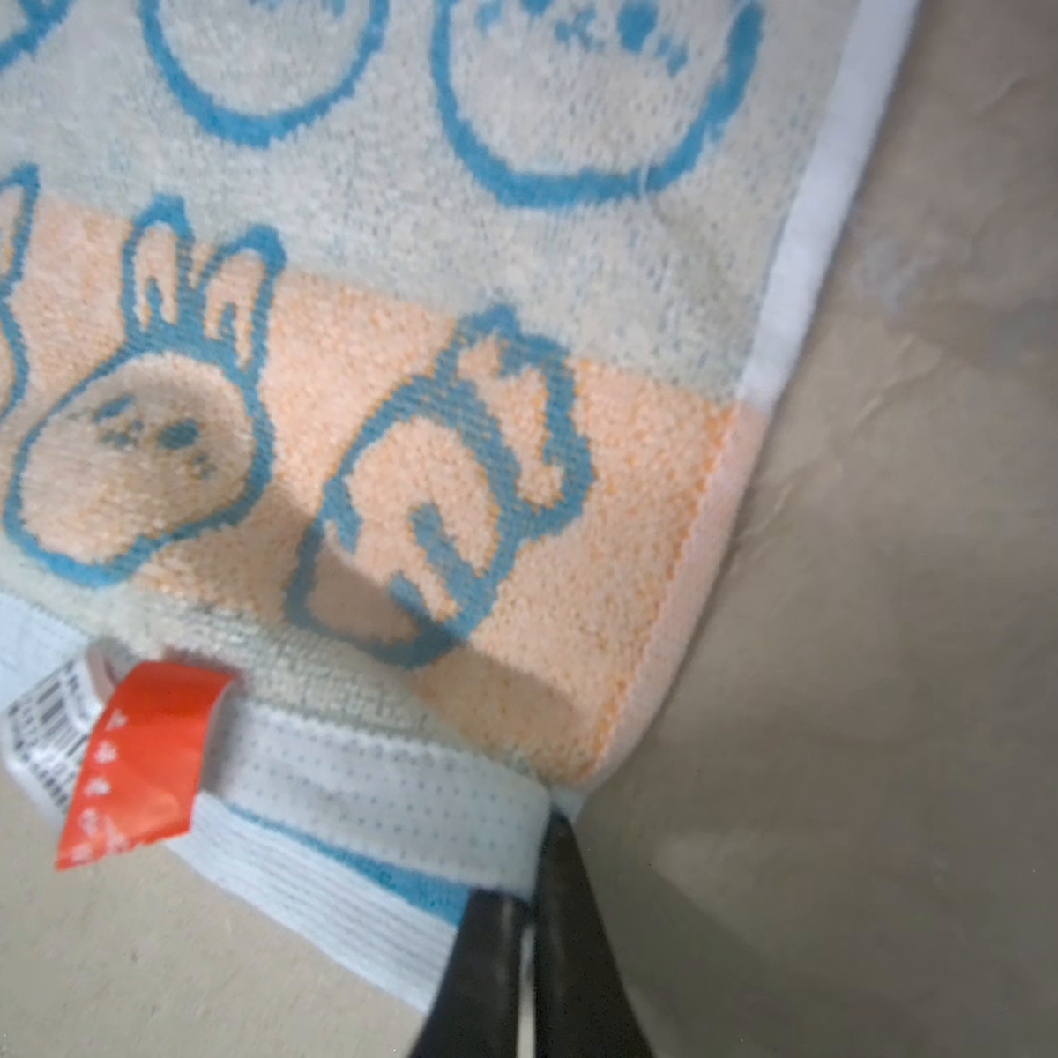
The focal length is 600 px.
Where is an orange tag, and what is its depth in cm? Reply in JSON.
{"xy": [136, 787], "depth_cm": 9.5}
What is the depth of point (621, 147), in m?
0.080
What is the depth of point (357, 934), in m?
0.102
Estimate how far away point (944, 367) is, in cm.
7.9
